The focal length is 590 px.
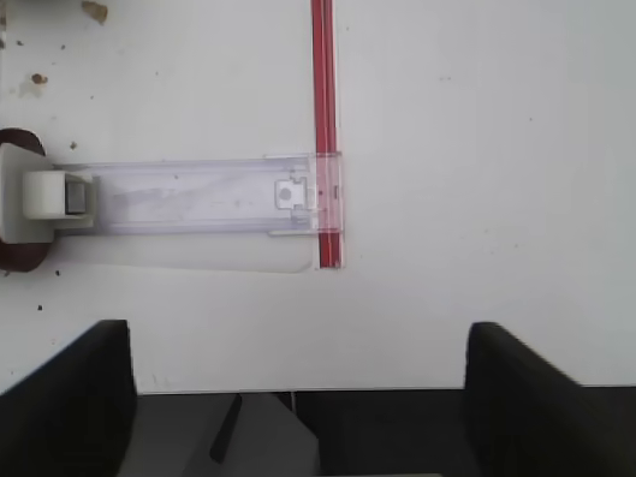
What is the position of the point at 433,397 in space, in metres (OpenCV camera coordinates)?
(0.056, 0.077, 0.292)

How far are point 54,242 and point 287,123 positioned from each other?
12.4 centimetres

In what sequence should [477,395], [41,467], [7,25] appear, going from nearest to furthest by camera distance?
[41,467] < [477,395] < [7,25]

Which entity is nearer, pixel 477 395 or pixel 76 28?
pixel 477 395

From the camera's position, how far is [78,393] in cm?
9.3

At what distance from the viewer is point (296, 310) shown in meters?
0.28

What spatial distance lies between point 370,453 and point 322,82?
0.608 ft

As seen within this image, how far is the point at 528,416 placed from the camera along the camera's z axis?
0.09m

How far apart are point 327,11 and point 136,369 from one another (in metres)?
0.19

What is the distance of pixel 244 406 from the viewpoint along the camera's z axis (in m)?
0.29

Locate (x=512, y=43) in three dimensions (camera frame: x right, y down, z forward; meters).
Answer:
(0.093, -0.093, 0.279)

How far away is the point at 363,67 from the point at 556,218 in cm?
11.5

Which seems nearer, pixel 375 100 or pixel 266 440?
pixel 375 100

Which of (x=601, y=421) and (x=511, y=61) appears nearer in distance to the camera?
(x=601, y=421)

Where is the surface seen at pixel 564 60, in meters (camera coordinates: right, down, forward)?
(0.117, -0.085, 0.280)

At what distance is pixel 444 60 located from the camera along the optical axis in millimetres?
279

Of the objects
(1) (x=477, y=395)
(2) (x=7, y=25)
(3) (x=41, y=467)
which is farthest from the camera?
(2) (x=7, y=25)

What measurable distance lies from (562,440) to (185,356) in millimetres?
218

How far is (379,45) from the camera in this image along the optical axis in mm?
279

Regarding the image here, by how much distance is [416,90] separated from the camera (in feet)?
0.92

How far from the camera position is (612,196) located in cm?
28.0

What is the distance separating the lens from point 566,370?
0.918ft

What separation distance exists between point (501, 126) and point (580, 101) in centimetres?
3.8
